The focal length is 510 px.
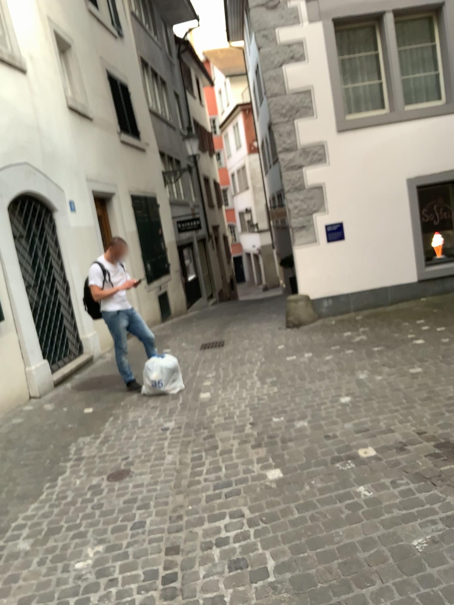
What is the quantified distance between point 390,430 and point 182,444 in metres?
1.53

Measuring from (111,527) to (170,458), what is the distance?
0.82 metres

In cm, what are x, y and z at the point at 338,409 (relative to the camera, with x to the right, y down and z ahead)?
(84, 83, 391)

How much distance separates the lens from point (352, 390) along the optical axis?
14.0 ft

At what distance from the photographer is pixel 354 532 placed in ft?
7.86

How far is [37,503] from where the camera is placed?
3.29 m

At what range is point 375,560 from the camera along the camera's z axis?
2.18 metres

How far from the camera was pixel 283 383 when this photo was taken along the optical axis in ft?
15.9

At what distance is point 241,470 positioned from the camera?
10.7 ft

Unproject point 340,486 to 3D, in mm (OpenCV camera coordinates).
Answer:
(617, 1020, 2799)

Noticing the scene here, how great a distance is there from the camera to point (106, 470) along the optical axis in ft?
11.9

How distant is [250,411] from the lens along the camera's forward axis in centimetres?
428

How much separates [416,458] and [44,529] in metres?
2.18

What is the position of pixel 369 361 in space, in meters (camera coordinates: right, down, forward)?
(1.37, 0.59, 4.95)

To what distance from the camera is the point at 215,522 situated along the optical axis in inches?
108
